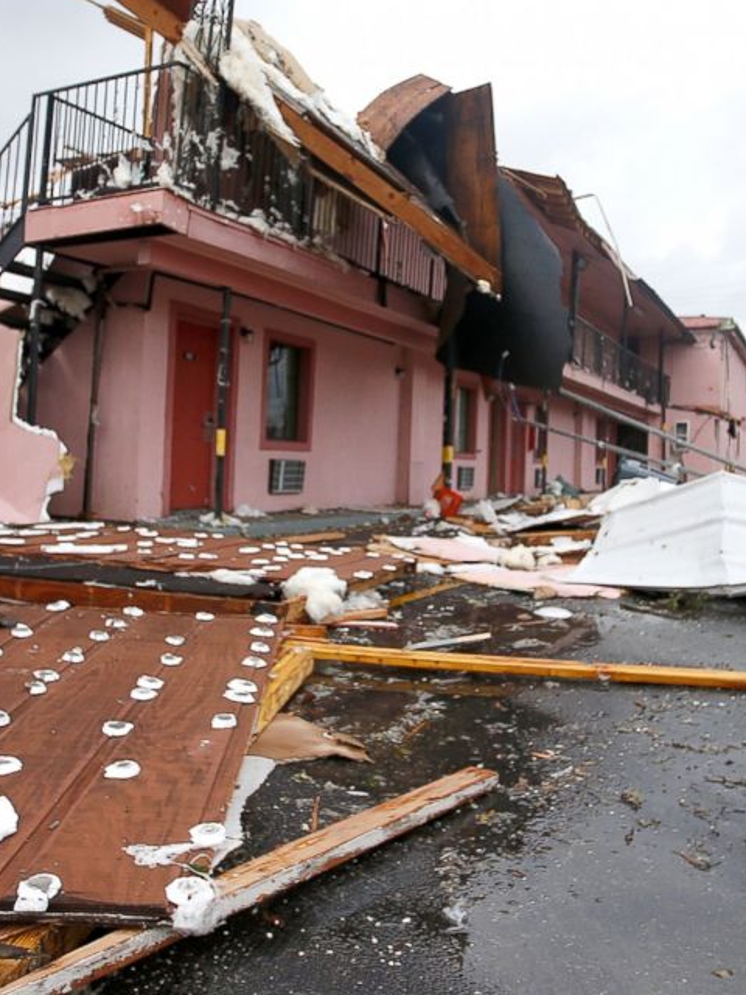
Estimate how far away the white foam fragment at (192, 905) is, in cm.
150.7
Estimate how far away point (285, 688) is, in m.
3.201
